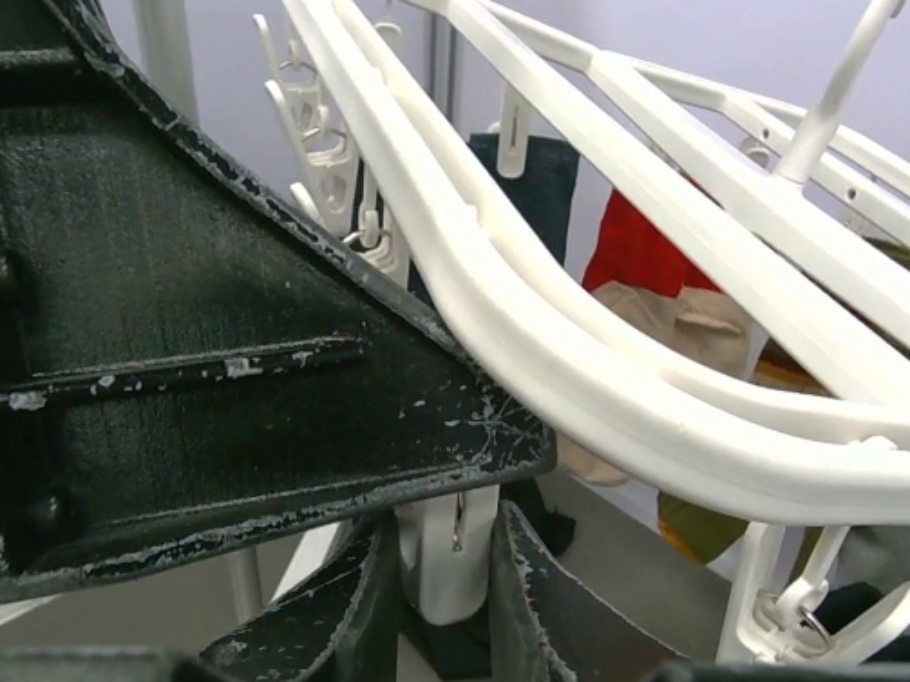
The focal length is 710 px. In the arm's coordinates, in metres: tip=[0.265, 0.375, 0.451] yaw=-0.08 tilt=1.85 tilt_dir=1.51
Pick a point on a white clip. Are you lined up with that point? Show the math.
White clip: pixel (453, 534)
Going straight down, the gripper lands at: (448, 518)
Gap right in the image ≈ 0.000 m
Gap up in the image ≈ -0.019 m
Image right, in the arm's axes = (cos(yaw), sin(yaw)) = (cos(-0.08), sin(-0.08)) = (0.997, -0.080)
Image up, in the arm's axes = (-sin(yaw), cos(yaw)) = (0.080, 0.997)
Move = gap right · image right + gap up · image up = 0.000 · (0.997, -0.080) + (-0.019) · (0.080, 0.997) = (-0.002, -0.019) m
Goal = tip + move = (0.265, 0.375) + (-0.002, -0.019) = (0.263, 0.356) m
Distance to move = √((-0.002)² + (-0.019)²) = 0.019 m
Lined up (within 0.02 m)? 0.019 < 0.02, so yes
